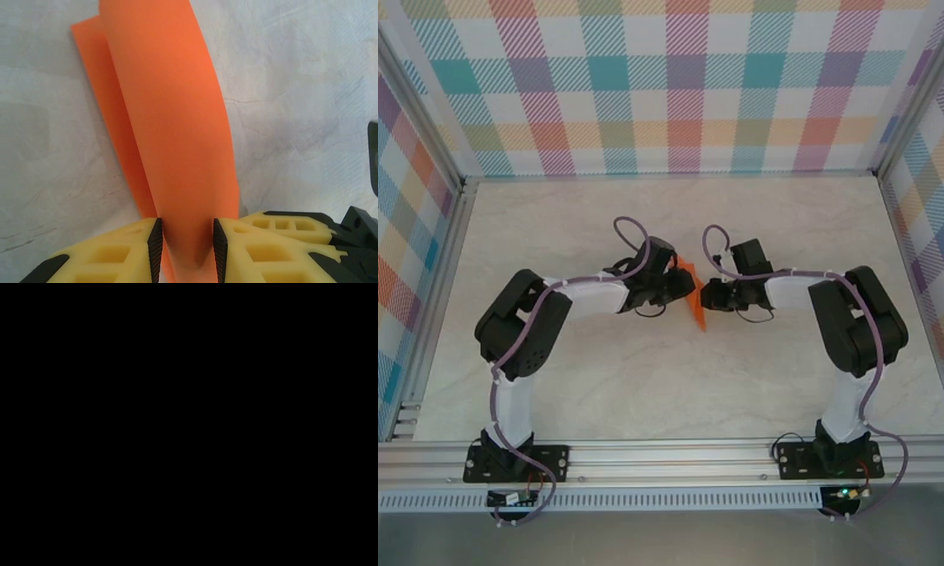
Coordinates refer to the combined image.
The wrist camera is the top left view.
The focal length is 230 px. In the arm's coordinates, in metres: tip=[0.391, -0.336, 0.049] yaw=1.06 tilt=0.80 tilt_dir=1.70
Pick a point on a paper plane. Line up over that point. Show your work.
Paper plane: pixel (172, 118)
Where the gripper would land: (187, 229)
Gap right in the image ≈ -0.012 m
Gap up in the image ≈ 0.044 m
Image right, in the arm's axes = (cos(yaw), sin(yaw)) = (cos(1.06), sin(1.06)) = (0.489, 0.872)
Image up, in the arm's axes = (-sin(yaw), cos(yaw)) = (-0.872, 0.489)
Move = gap right * image right + gap up * image up = -0.012 * (0.489, 0.872) + 0.044 * (-0.872, 0.489) = (-0.044, 0.011) m
Target = tip + move = (0.391, -0.336) + (-0.044, 0.011) = (0.347, -0.325) m
Length of the move = sqrt((-0.044)^2 + 0.011^2) = 0.045 m
Lined up already (within 0.02 m)? 0.045 >= 0.02, so no
